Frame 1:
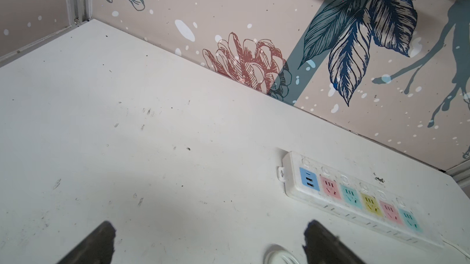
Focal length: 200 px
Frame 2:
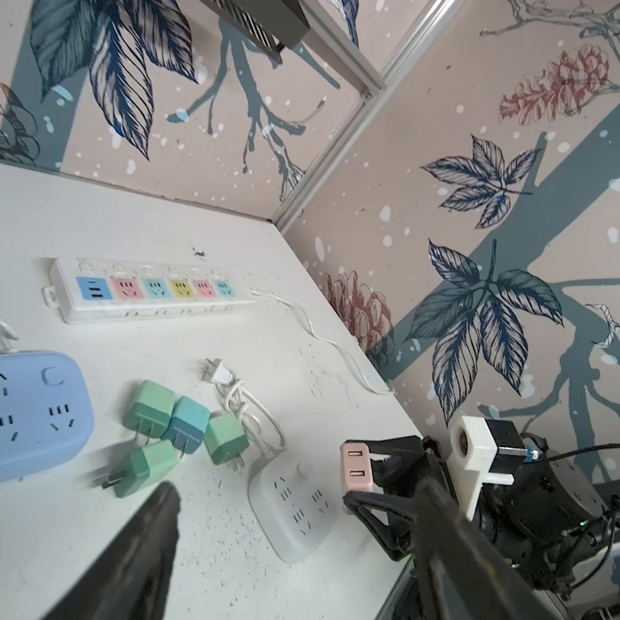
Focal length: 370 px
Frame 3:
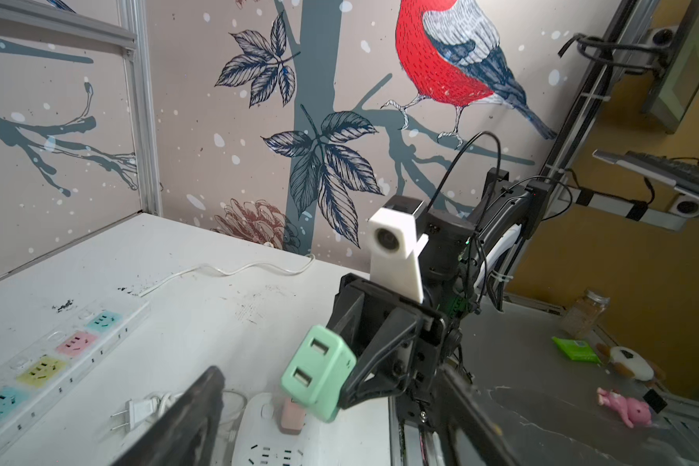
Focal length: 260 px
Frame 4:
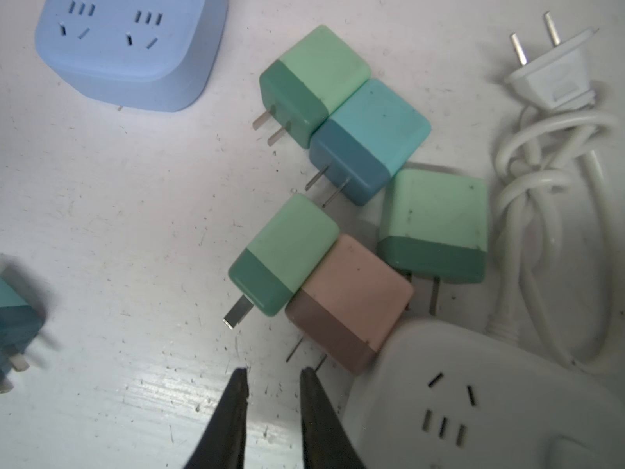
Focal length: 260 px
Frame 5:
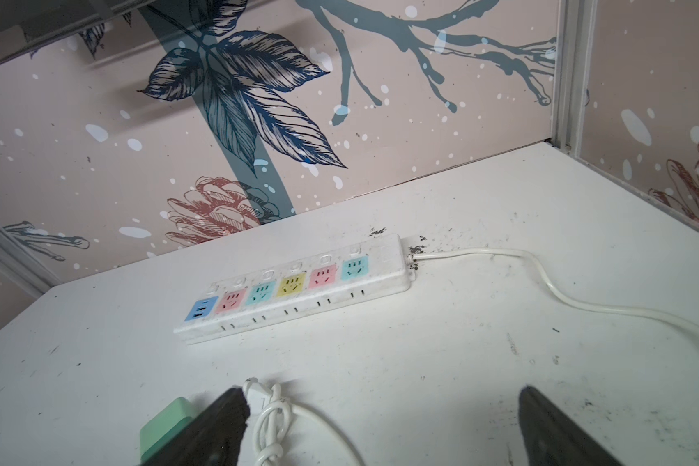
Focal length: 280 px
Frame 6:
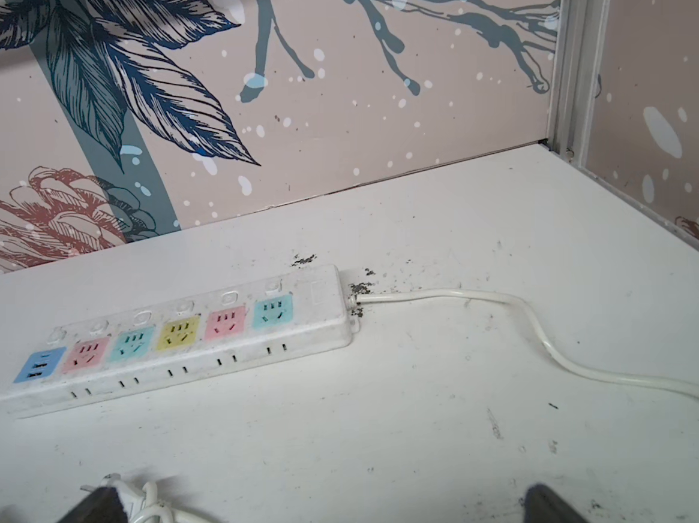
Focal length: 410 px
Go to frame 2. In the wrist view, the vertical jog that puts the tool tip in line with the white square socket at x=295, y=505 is 12.3 inches down.
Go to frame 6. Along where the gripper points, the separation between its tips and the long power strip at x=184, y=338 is 8.8 inches.
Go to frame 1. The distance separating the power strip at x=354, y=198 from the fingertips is 14.8 inches.
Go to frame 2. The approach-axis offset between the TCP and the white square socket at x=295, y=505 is 8.3 inches.
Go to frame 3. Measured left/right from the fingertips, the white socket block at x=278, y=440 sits 2.2 inches left.
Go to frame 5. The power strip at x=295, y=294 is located 10.2 inches from the end effector's fingertips.
